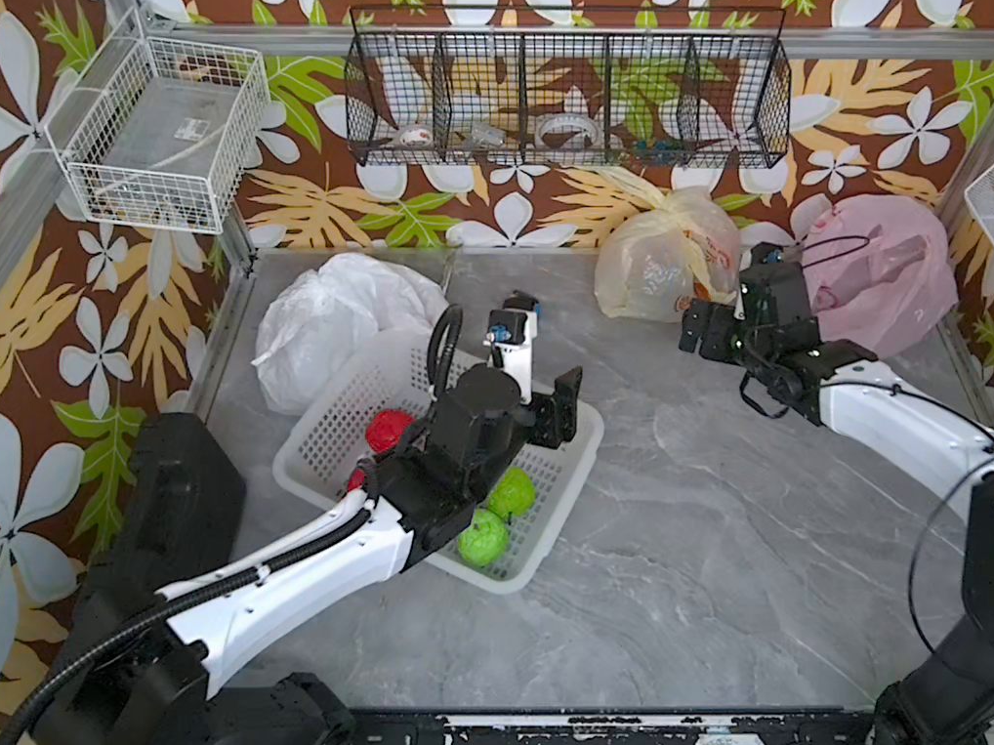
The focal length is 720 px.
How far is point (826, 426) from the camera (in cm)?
65.4
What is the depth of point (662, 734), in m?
0.78
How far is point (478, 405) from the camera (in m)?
0.59
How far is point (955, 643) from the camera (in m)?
0.57
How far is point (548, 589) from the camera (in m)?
0.87
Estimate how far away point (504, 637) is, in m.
0.84
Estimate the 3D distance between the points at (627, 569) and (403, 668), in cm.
28.9
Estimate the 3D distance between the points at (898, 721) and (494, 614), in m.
0.44
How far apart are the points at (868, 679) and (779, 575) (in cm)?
14.1
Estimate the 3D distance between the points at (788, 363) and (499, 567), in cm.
43.9
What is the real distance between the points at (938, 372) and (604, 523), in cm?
57.5
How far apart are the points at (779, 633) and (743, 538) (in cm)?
11.9
